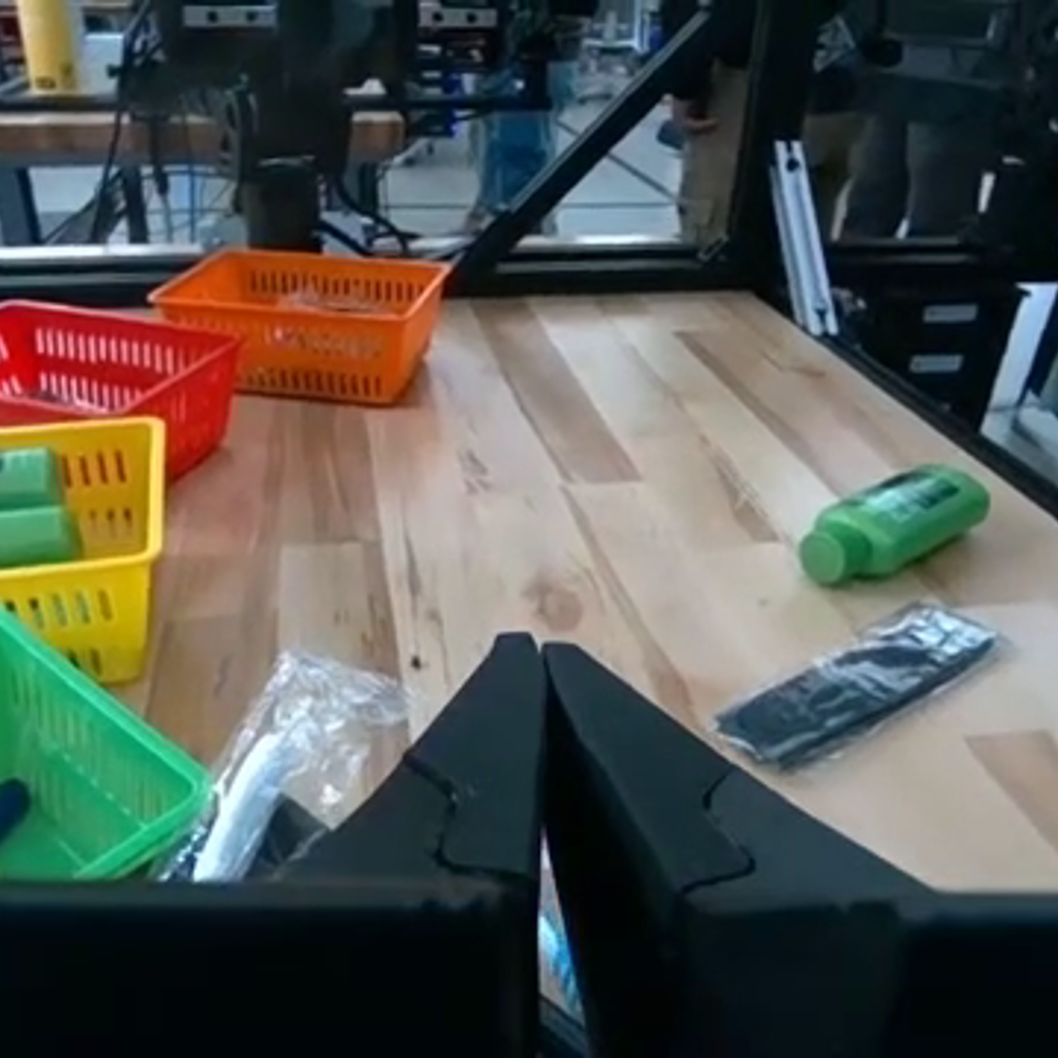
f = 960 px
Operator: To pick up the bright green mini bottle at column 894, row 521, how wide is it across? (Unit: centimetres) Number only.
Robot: 4.1
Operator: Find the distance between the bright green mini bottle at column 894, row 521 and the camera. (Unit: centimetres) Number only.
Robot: 44.9
